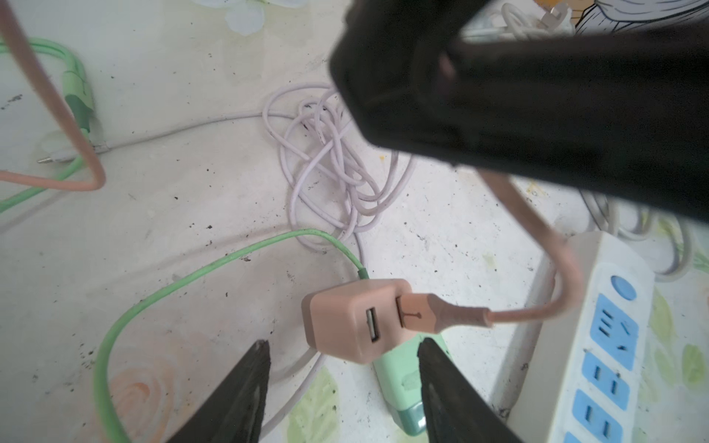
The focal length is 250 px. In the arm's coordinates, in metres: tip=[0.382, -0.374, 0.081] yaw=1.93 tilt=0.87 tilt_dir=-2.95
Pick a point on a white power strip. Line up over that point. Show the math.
White power strip: pixel (605, 345)
Spot straight below the gripper: (323, 343)
Gap right in the image ≈ 0.182 m
Gap up in the image ≈ -0.003 m
Image right, in the arm's axes = (cos(yaw), sin(yaw)) = (cos(1.93), sin(1.93)) = (-0.352, 0.936)
Image up, in the arm's axes = (-sin(yaw), cos(yaw)) = (-0.936, -0.352)
Move = gap right · image right + gap up · image up = 0.182 · (-0.352, 0.936) + (-0.003) · (-0.936, -0.352) = (-0.061, 0.171) m
Goal = tip + move = (0.382, -0.374) + (-0.061, 0.171) = (0.321, -0.203) m
Length of the move = √((-0.061)² + 0.171²) = 0.182 m
Lined up before the move (within 0.02 m)? 0.182 ≥ 0.02, so no
